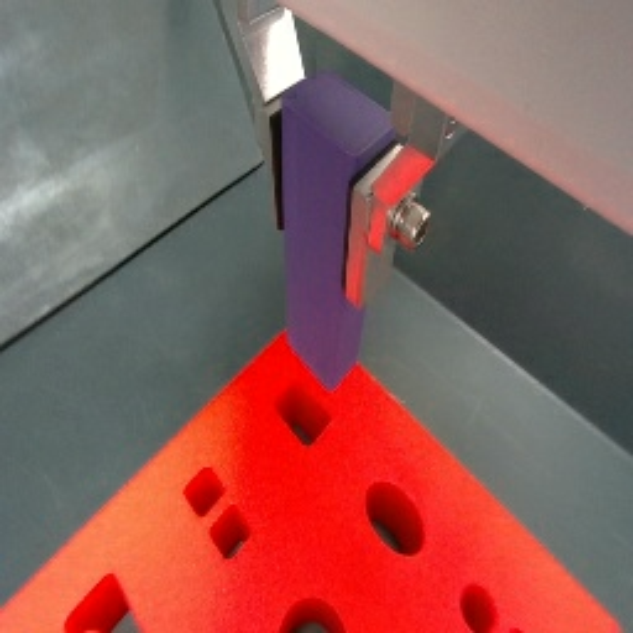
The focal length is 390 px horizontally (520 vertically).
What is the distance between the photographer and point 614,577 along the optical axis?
0.25 meters

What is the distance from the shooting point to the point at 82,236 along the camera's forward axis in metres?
0.36

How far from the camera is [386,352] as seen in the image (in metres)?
0.34

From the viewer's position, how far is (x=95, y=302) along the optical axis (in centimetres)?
36.1

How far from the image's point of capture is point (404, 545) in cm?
24.8

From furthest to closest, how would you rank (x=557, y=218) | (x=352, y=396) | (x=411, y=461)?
(x=557, y=218) → (x=352, y=396) → (x=411, y=461)

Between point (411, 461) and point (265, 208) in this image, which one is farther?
point (265, 208)

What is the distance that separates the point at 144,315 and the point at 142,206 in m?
0.10

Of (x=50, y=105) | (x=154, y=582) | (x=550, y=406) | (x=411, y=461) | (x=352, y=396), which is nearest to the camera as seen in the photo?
(x=154, y=582)

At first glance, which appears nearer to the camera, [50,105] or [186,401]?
[186,401]

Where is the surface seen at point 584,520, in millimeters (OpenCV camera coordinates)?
(196, 109, 272)

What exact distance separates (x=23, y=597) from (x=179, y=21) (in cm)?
42.8

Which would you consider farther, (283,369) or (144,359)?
(144,359)

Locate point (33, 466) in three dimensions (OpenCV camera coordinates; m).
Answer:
(-0.204, 0.083, 0.282)

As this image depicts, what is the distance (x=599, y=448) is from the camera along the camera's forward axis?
0.30m

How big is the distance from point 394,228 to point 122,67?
1.301 ft

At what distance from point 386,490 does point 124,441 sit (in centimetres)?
19.7

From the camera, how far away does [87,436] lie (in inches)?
11.58

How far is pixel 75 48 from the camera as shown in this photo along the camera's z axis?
37.4 cm

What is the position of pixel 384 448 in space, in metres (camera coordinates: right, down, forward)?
(0.047, 0.062, 0.242)

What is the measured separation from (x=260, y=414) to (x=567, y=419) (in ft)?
0.82

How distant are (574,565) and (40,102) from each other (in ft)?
1.70

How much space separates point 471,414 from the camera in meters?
0.31
